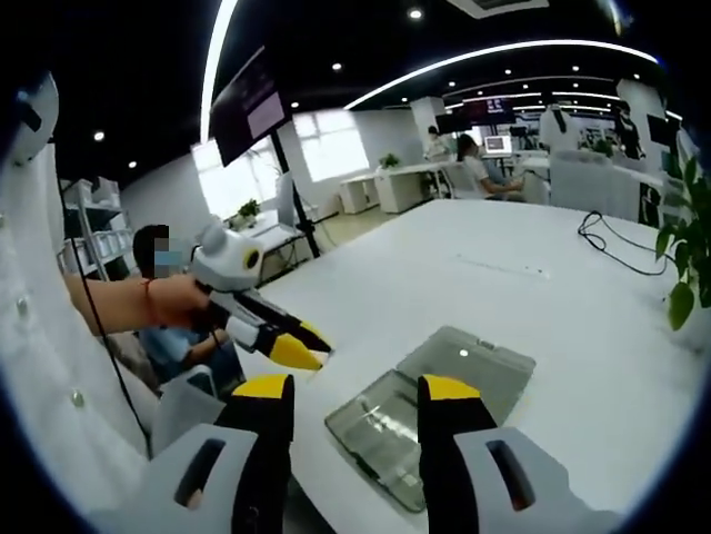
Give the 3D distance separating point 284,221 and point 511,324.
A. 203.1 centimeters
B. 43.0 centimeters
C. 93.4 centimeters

C

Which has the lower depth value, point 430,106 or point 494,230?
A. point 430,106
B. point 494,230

B

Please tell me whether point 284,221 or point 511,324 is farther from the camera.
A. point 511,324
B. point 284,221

B

